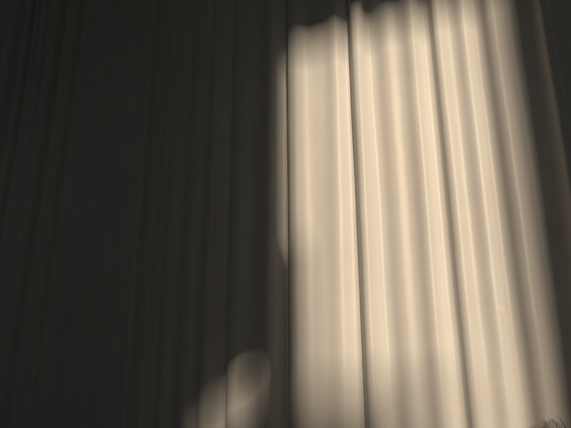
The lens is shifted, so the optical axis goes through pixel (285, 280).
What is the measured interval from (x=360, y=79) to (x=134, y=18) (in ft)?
9.40

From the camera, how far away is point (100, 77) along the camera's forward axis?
5306 millimetres

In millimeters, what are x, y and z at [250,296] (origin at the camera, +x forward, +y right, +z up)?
(3992, -284, -130)

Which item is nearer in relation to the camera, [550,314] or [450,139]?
[550,314]

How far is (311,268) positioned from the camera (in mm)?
3831

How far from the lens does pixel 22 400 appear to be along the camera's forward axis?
4.74 meters

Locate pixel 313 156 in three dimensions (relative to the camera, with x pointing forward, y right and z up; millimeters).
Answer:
(4051, 228, 1020)

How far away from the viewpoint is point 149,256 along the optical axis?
14.5ft

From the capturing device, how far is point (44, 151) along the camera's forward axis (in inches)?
213

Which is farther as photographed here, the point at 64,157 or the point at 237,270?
the point at 64,157

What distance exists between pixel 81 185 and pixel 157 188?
101cm

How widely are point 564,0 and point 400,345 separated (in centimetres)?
274

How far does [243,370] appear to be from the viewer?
12.6ft

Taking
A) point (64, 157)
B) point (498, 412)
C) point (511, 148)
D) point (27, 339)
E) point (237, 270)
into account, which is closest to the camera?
point (498, 412)

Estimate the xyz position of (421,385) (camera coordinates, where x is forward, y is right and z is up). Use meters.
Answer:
(3.32, 0.92, -0.71)

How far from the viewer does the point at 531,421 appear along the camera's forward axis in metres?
3.04

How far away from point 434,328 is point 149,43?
158 inches

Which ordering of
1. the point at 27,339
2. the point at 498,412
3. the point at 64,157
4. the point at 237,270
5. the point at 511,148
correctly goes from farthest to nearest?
1. the point at 64,157
2. the point at 27,339
3. the point at 237,270
4. the point at 511,148
5. the point at 498,412

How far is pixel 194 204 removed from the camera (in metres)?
4.39

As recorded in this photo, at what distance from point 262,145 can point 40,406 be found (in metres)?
3.21

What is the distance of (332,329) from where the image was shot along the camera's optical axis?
3.65 m

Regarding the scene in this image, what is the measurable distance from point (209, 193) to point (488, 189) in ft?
7.45

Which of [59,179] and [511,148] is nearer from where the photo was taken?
[511,148]
